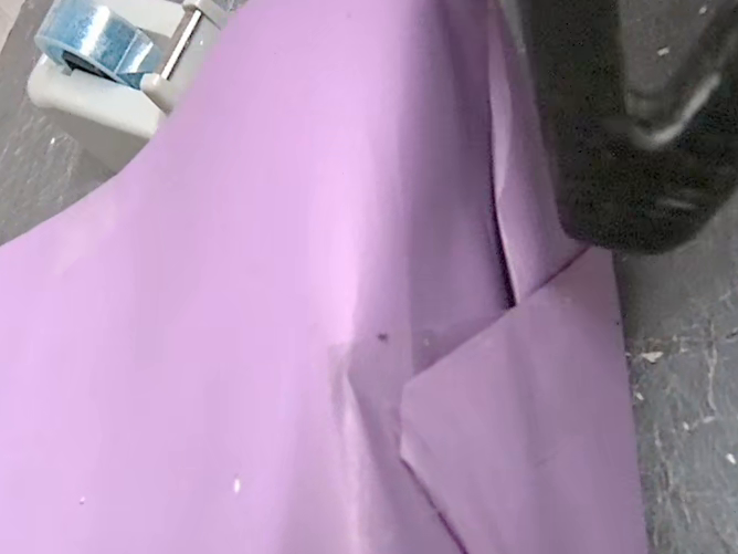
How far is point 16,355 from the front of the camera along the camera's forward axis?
14.5 centimetres

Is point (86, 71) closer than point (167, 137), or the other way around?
point (167, 137)

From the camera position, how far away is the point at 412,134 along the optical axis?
9.8 cm

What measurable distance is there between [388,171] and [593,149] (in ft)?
0.082

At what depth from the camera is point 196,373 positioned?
99 millimetres

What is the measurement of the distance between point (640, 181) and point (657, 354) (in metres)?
0.065

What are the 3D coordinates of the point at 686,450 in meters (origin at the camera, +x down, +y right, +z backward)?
(0.029, 0.057, -0.136)

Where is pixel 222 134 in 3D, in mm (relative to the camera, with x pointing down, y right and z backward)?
(-22, -24, -119)

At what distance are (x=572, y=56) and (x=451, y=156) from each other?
22 millimetres

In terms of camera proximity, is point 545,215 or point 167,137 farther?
point 167,137

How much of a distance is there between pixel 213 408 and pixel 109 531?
0.024 metres

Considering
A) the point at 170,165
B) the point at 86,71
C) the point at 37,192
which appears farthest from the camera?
the point at 37,192

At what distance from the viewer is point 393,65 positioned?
0.103 meters

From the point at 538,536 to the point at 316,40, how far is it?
7.2cm

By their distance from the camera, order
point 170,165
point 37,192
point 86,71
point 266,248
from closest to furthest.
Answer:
point 266,248
point 170,165
point 86,71
point 37,192

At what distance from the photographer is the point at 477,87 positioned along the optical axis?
0.112 metres

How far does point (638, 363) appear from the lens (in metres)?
0.149

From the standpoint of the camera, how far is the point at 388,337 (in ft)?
0.277

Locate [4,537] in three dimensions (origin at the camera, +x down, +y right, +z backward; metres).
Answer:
(0.040, -0.060, -0.119)

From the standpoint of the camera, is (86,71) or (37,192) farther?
(37,192)

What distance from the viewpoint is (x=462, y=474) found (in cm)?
8.4

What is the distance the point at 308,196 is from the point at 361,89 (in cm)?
1.6

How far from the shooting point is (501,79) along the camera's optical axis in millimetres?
113
